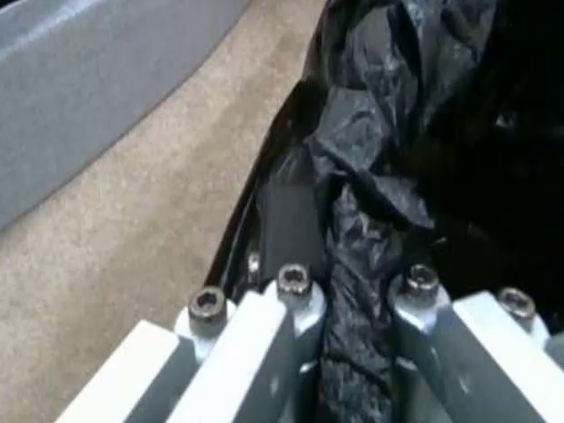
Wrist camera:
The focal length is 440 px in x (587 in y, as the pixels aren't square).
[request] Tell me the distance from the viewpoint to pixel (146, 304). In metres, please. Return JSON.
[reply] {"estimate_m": 0.516}
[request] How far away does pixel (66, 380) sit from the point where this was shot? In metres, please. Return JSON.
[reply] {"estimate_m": 0.466}
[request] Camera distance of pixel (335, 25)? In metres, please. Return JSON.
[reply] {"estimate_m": 0.142}
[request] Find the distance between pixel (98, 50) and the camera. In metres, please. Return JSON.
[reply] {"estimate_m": 0.511}
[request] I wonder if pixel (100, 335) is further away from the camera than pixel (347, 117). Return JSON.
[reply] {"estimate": true}
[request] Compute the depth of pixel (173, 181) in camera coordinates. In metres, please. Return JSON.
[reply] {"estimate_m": 0.601}
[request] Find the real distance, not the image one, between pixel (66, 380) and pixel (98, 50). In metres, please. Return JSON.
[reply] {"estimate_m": 0.282}
